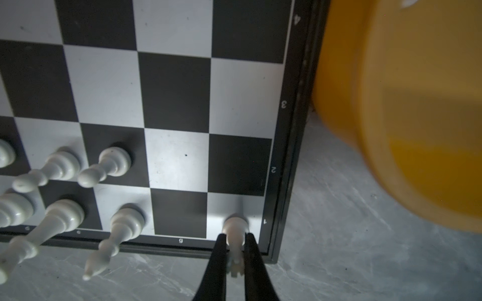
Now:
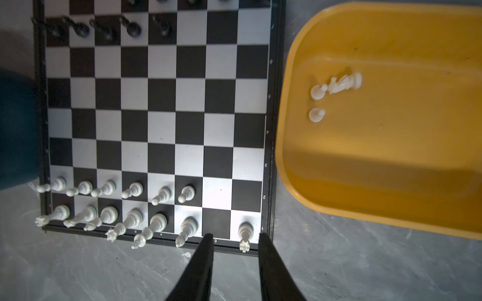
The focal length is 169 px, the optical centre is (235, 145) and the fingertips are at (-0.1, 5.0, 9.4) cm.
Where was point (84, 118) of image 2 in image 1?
out of view
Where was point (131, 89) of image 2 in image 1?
out of view
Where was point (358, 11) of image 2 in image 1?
out of view
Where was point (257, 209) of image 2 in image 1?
[259, 191]
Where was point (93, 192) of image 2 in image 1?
out of view
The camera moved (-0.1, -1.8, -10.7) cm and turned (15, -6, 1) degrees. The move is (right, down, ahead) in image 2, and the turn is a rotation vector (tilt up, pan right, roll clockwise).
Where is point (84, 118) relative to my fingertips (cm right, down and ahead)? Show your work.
In image 1: out of view, so can't triangulate
Depth by eye ~ 21.8 cm
Right of the camera ~ -19.4 cm
Down from the camera ~ -3.3 cm
Offset = (right, down, depth) - fingertips = (-19.4, -3.3, 21.8) - (-0.1, 5.0, 9.4) = (-19.3, -8.3, 12.4) cm
Between the fingers? no
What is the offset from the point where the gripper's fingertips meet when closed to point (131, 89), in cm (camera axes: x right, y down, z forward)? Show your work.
In image 1: out of view, so can't triangulate
Depth by eye ~ 20.8 cm
Right of the camera ~ -12.7 cm
Down from the camera ~ -6.5 cm
Offset = (right, down, depth) - fingertips = (-12.7, -6.5, 20.8) - (-0.1, 5.0, 9.4) = (-12.6, -11.5, 11.4) cm
Between the fingers? no
